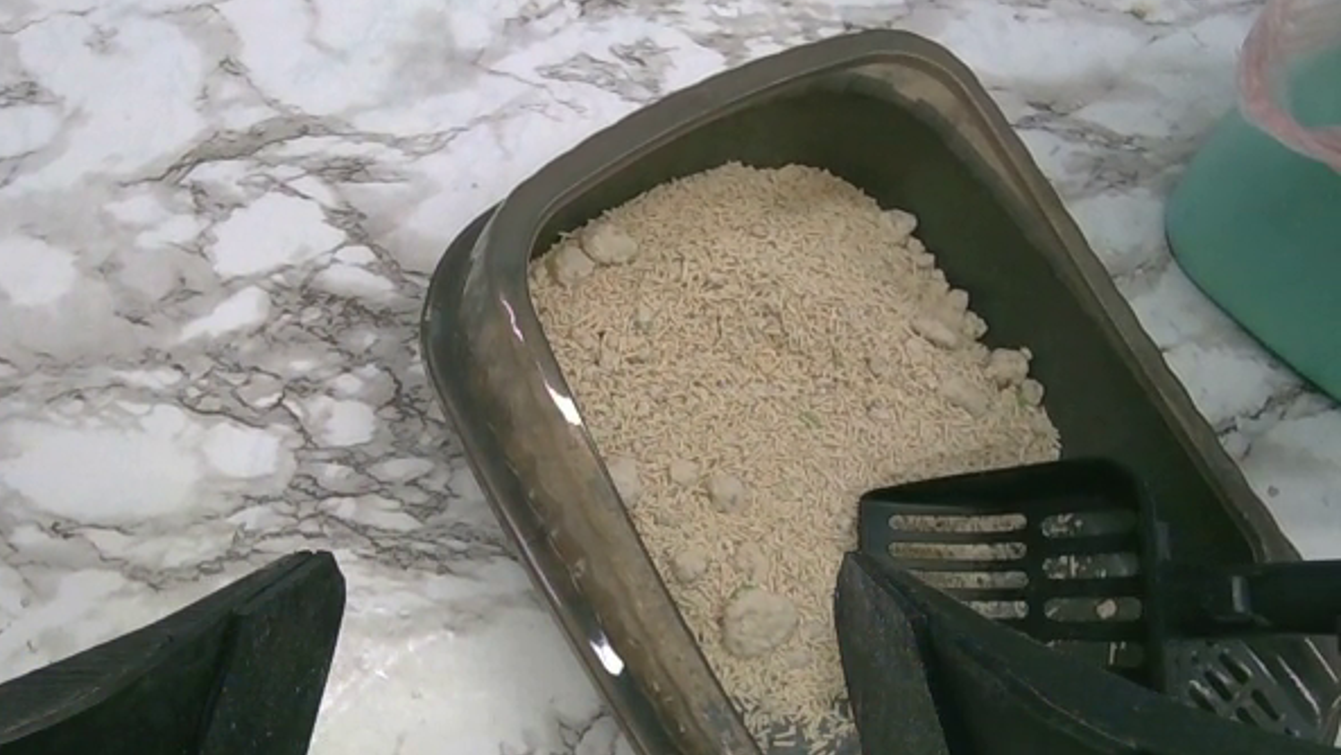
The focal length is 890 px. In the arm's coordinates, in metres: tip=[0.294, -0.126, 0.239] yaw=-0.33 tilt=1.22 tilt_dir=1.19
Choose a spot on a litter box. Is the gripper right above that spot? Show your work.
Litter box: at (876, 107)
Where the gripper would land: (525, 692)
Error right in the image ≈ 0.134 m
Error up in the image ≈ 0.234 m
Image right, in the arm's axes = (cos(yaw), sin(yaw)) = (cos(-0.33), sin(-0.33)) = (0.946, -0.324)
Image up, in the arm's axes = (-sin(yaw), cos(yaw)) = (0.324, 0.946)
Move = error right × image right + error up × image up = 0.134 × (0.946, -0.324) + 0.234 × (0.324, 0.946) = (0.203, 0.178) m
Goal = tip + move = (0.294, -0.126) + (0.203, 0.178) = (0.497, 0.052) m
Distance to move = √(0.203² + 0.178²) = 0.270 m
Lined up (within 0.02 m)? 0.270 ≥ 0.02, so no
